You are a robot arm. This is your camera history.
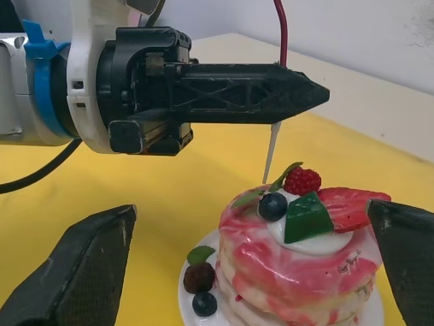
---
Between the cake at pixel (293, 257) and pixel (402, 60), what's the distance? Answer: roughly 22.8 in
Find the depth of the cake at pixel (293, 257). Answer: roughly 6.0 in
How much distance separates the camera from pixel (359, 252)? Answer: roughly 6.1 in
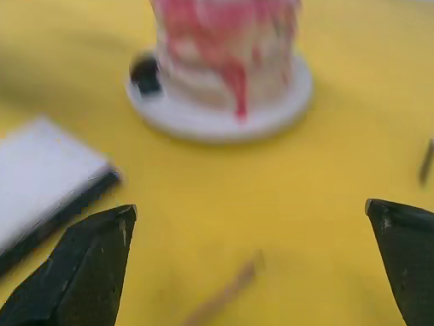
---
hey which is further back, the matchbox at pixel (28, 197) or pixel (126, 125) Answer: pixel (126, 125)
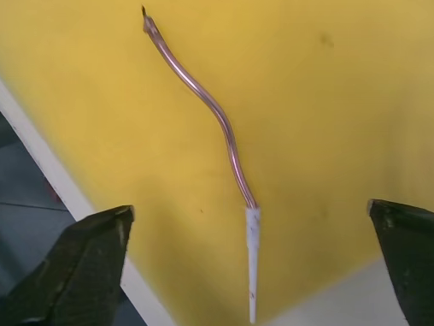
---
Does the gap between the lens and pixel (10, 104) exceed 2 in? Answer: yes
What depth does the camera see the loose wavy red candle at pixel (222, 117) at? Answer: roughly 4.4 in
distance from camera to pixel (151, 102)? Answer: roughly 4.4 in
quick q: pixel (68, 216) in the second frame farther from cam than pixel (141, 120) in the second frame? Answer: no
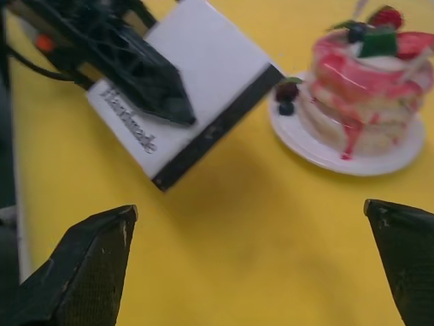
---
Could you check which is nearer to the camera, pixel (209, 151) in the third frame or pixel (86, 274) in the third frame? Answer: pixel (86, 274) in the third frame
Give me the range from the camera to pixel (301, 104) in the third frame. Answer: roughly 4.3 in
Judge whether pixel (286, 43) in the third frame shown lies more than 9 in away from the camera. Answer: no
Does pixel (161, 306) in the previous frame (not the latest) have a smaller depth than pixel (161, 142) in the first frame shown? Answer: yes
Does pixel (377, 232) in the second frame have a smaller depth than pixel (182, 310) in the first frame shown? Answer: yes
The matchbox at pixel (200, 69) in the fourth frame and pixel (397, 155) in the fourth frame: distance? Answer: roughly 6.4 in
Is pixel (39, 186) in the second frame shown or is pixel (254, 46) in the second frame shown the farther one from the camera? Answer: pixel (254, 46) in the second frame shown
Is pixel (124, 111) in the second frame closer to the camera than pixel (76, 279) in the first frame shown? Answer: no
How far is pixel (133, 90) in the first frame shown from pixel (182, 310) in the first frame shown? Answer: roughly 4.9 in
